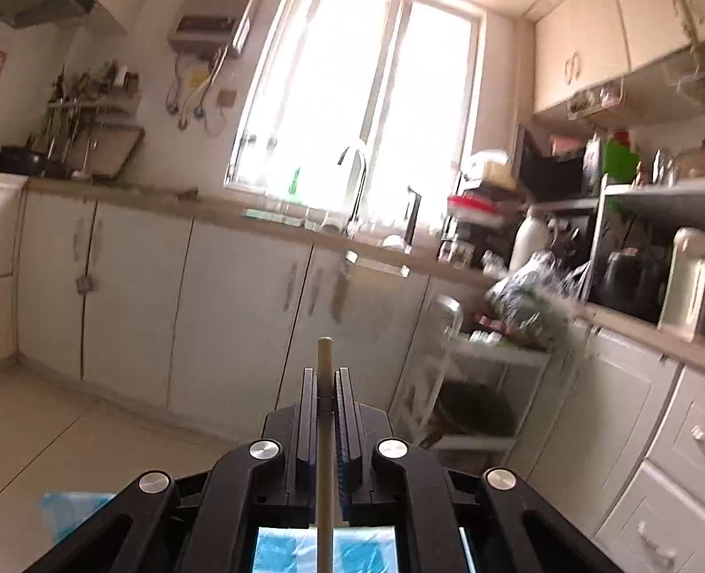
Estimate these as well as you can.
> How far is the surface at column 438, row 206 beyond the surface at column 266, row 494 as seen from the camera? Tell me briefly.
157.4 centimeters.
> How far is the surface at column 381, row 119 beyond the surface at column 185, row 330 as seen from the camera? Tell me briefly.
57.0 centimeters.
> How far is the surface at column 492, row 98 beyond the surface at column 300, row 565 as seen from the camera? Tell me briefly.
124.0 centimeters.
> How far is it from the surface at column 266, row 494 over to the surface at column 300, row 565? Answer in a sentence.
It's about 36.3 centimeters.
> Tell me the distance from the viewpoint to the surface at column 63, row 127. Answer in a sentence.
I'd estimate 114.7 centimeters.
> Say how far the surface at column 492, row 98 is from the surface at column 438, row 206. Tell me briefly.
Roughly 67.1 centimeters.
